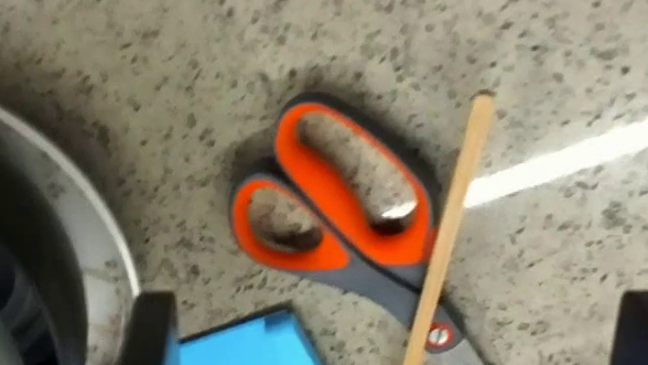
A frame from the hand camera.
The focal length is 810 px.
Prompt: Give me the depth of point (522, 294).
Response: approx. 31.8 cm

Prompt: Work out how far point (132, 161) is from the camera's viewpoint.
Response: approx. 31.6 cm

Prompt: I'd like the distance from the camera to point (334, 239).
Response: approx. 30.6 cm

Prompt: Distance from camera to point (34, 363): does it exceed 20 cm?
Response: yep

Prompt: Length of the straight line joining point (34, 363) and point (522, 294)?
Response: approx. 18.8 cm

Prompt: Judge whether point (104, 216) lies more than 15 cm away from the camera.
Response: yep

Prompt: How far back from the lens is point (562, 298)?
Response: approx. 31.5 cm

